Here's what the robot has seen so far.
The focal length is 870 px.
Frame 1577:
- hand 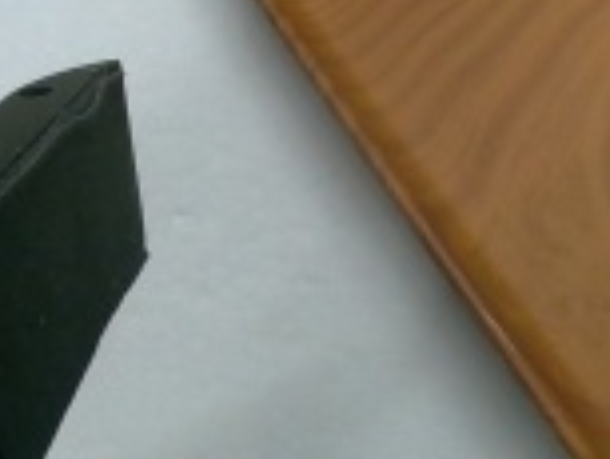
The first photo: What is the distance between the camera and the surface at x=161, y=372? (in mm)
160 millimeters
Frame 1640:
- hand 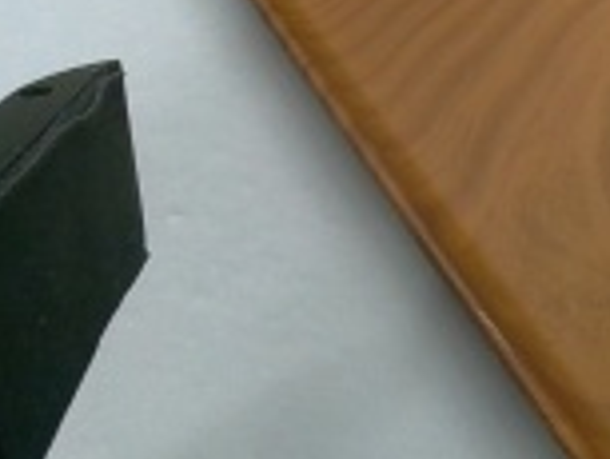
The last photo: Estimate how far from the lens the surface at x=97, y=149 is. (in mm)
102 millimeters
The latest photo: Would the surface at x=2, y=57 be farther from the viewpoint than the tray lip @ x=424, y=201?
Yes
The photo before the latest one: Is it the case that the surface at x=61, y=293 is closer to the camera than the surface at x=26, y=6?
Yes
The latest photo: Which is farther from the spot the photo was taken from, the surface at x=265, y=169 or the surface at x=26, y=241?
The surface at x=265, y=169
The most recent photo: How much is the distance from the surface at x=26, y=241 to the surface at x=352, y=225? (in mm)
84 millimeters
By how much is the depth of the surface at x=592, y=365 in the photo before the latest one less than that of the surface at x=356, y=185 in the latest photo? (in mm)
22 millimeters
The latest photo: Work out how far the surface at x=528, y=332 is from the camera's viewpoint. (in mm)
146 millimeters
